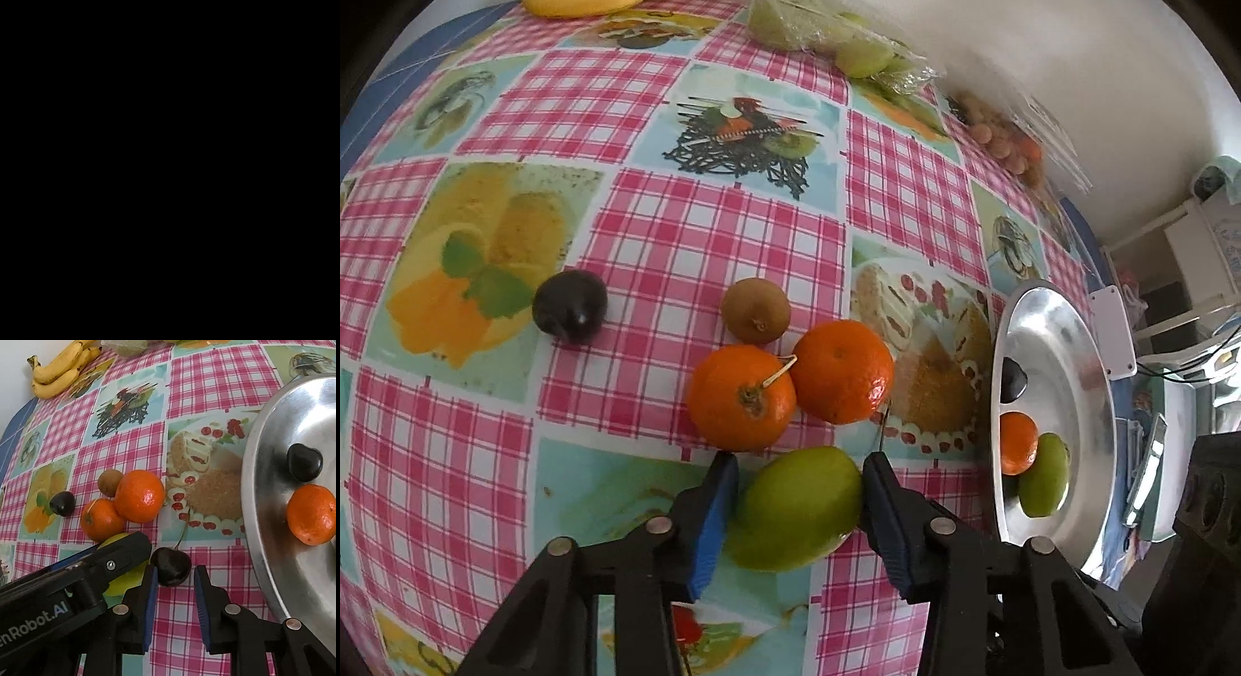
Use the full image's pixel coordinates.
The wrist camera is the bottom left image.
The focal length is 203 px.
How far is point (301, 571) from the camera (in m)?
0.109
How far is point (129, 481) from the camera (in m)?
0.141
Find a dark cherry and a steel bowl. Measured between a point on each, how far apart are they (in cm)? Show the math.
Dark cherry: pixel (170, 564), depth ≈ 12.7 cm
Steel bowl: pixel (273, 417), depth ≈ 11.6 cm
Gap in the image plane ≈ 12.2 cm
Depth gap = 12.7 − 11.6 = 1.1 cm
Distance = √(gap in the image plane² + depth gap²) = √(12.2² + 1.1²) = 12.2 cm
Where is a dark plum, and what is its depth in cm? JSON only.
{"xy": [305, 466], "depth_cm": 11.1}
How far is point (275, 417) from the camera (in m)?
0.117
